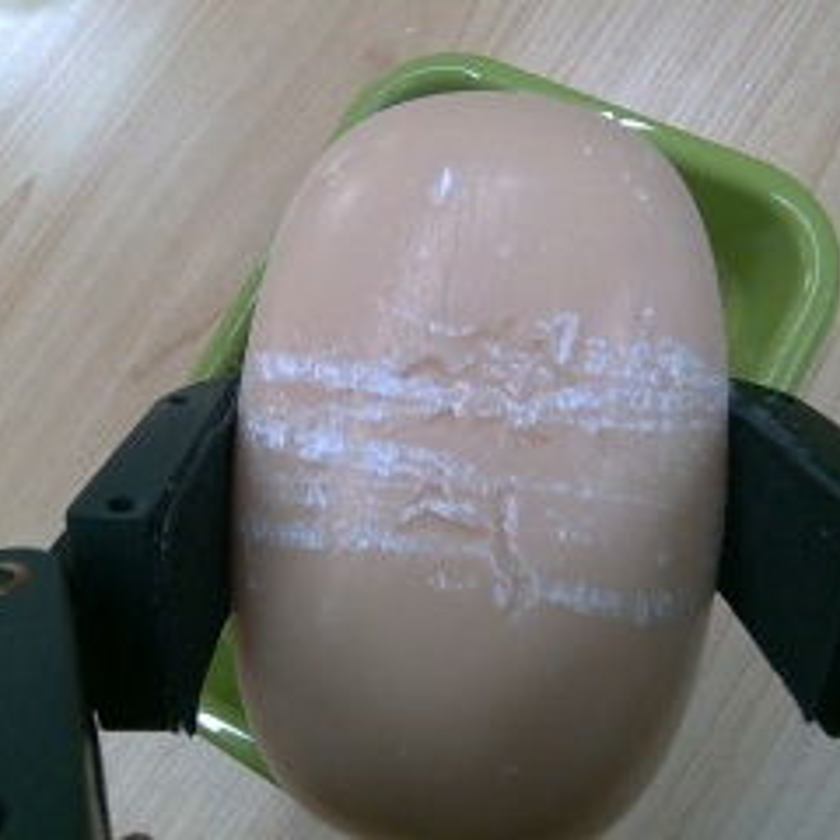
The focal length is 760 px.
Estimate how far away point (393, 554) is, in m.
0.076
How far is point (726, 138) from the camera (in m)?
0.167
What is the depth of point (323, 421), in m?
0.079
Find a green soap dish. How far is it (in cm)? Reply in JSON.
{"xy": [771, 232], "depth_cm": 12.6}
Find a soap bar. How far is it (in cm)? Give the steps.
Position in the image: (481, 411)
Endpoints: (235, 458), (722, 472)
Size in the image = sqrt((722 - 235)^2 + (472 - 458)^2) = 487 px
Actual size: about 5.3 cm
Depth = focal length * actual size / size in the image = 760 * 5.3 / 487 = 8.3 cm
